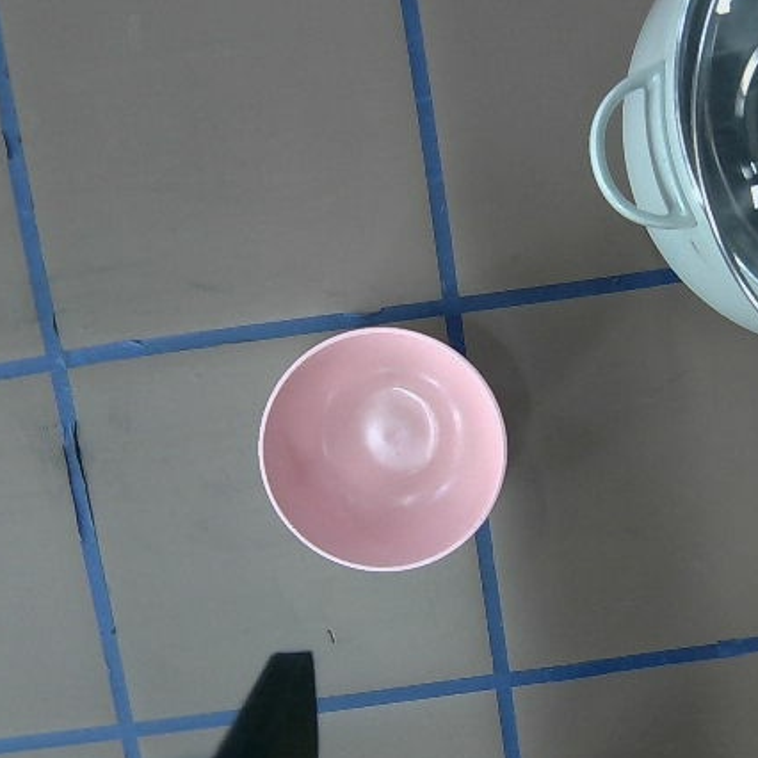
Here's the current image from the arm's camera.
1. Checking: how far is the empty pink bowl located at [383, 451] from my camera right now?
about 49.5 cm
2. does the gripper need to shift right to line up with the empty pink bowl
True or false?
false
